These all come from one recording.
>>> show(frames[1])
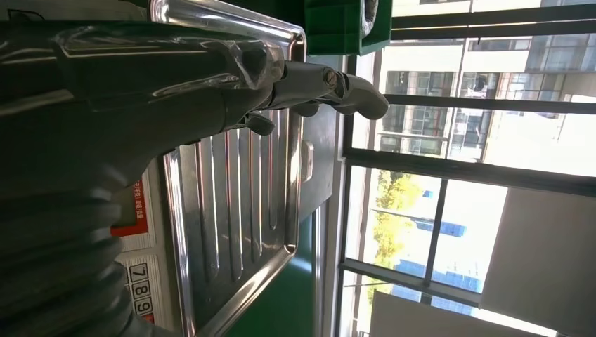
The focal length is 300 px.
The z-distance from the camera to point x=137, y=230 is 20.7 centimetres.
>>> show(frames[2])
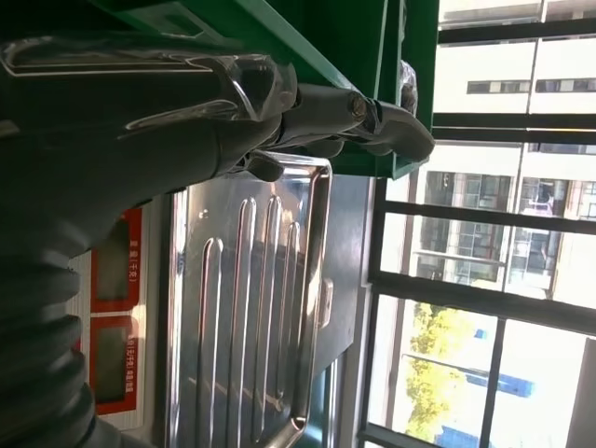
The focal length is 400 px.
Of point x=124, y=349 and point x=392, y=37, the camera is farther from point x=392, y=37.
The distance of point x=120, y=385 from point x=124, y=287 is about 5.8 centimetres.
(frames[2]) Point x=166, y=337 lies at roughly 24.0 centimetres from the camera.
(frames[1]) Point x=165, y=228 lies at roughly 21.8 centimetres from the camera.
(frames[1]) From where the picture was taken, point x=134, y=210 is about 20.2 centimetres away.
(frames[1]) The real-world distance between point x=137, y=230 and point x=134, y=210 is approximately 1.5 centimetres.
